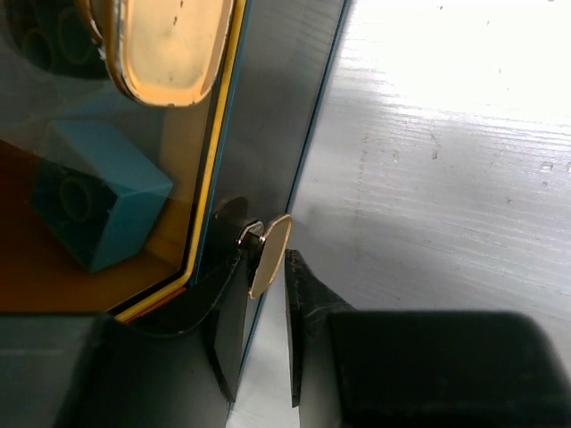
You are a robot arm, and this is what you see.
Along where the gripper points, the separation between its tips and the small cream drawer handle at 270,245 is 6 mm.
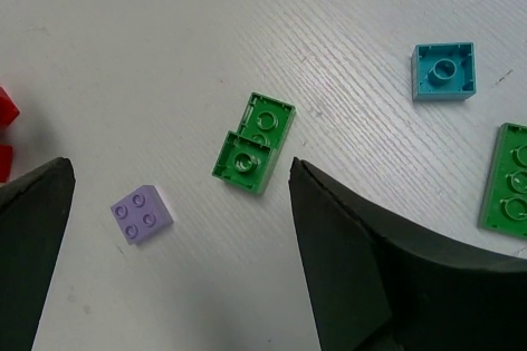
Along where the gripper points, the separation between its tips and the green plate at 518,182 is 52 mm.
